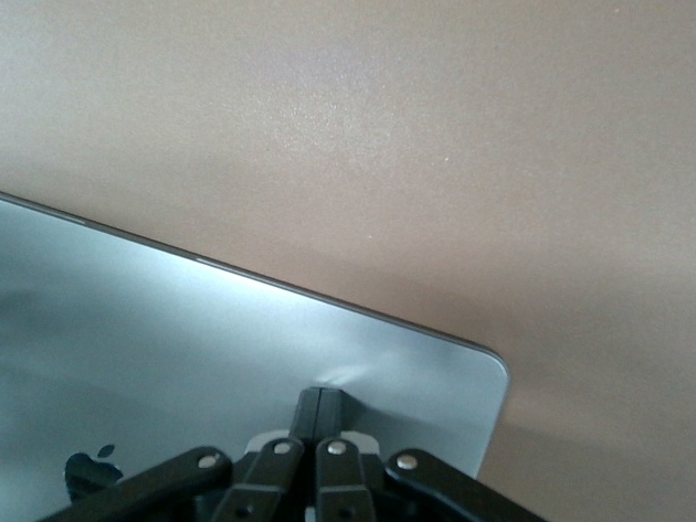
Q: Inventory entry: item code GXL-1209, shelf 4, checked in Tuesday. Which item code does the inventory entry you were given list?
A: The item code listed is GXL-1209.
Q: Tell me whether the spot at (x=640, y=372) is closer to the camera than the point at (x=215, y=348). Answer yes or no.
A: yes
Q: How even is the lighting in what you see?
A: The lighting is uneven, with brighter patches and darker shadows towards the lower right.
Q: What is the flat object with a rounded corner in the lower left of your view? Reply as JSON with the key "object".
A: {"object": "silver-grey Apple device"}
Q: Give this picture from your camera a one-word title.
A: Apple
